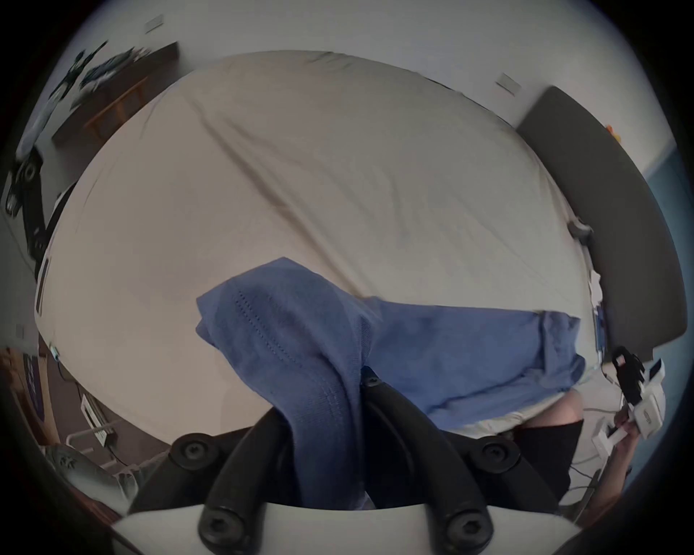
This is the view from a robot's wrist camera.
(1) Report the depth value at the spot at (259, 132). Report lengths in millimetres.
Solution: 315
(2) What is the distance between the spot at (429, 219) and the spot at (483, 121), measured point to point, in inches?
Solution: 32.9
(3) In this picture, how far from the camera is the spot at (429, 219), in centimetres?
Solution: 30.2
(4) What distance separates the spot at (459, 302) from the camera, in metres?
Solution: 0.262
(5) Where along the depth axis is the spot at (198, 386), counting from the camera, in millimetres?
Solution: 175
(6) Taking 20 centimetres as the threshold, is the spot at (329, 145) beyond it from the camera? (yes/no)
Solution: Yes
